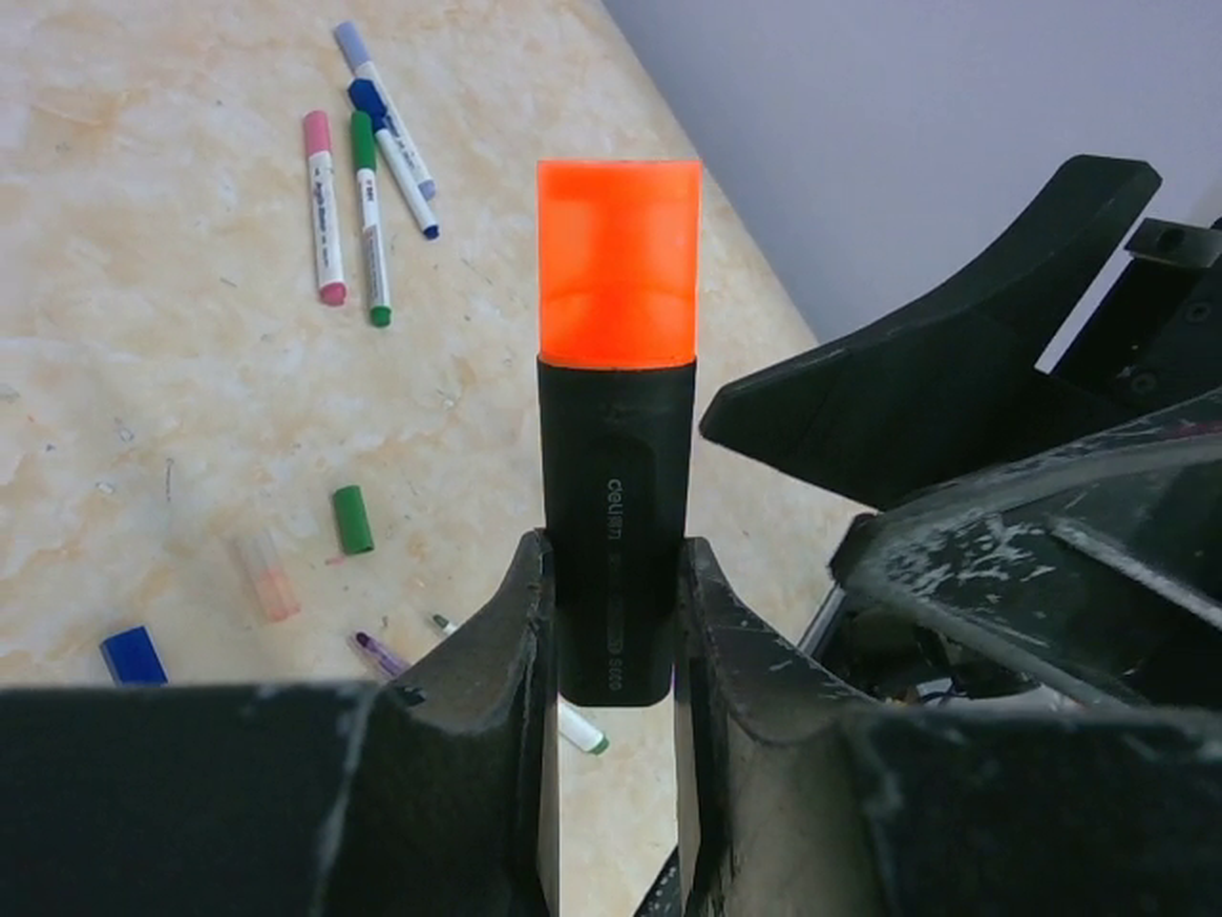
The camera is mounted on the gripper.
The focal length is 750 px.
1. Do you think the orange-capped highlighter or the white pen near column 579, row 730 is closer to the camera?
the orange-capped highlighter
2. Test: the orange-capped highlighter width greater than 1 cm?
yes
